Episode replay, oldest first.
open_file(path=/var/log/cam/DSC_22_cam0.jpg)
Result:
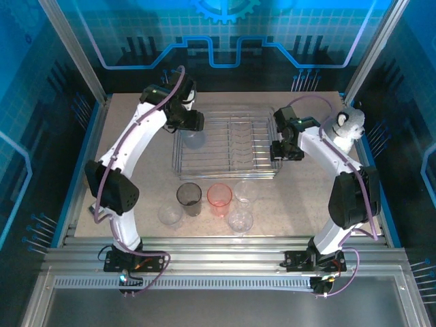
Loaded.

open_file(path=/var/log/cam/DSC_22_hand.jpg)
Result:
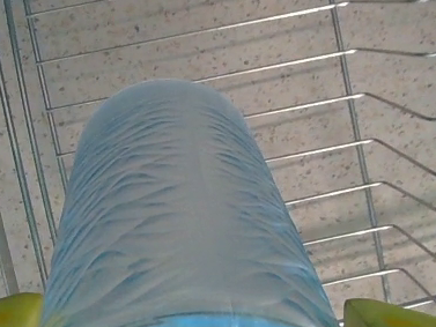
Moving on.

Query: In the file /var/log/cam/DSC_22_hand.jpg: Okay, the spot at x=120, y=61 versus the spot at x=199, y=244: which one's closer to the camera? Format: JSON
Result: {"result": "spot at x=199, y=244"}
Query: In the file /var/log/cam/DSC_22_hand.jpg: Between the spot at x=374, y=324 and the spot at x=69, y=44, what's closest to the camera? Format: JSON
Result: {"result": "spot at x=374, y=324"}
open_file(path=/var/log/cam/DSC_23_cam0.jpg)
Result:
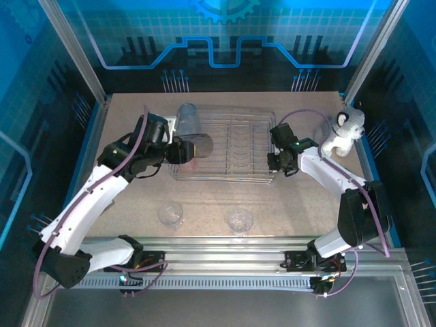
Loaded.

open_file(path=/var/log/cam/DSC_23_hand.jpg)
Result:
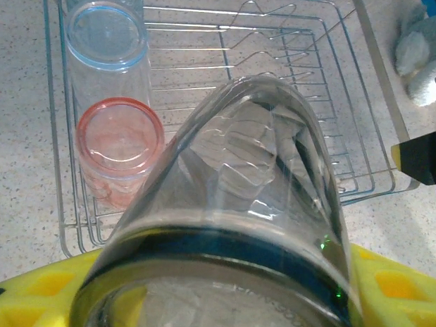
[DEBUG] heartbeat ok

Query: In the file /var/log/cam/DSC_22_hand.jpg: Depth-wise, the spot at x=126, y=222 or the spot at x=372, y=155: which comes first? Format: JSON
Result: {"result": "spot at x=126, y=222"}
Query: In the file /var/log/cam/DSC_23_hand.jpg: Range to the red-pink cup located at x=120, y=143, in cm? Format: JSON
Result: {"result_cm": 19.4}
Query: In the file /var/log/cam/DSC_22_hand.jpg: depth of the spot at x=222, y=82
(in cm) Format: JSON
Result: {"result_cm": 31.6}
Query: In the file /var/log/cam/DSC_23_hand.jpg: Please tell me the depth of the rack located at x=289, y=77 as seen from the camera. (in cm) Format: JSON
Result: {"result_cm": 45.4}
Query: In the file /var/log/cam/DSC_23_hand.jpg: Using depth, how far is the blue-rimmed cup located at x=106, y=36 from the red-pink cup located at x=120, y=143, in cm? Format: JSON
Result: {"result_cm": 8.5}
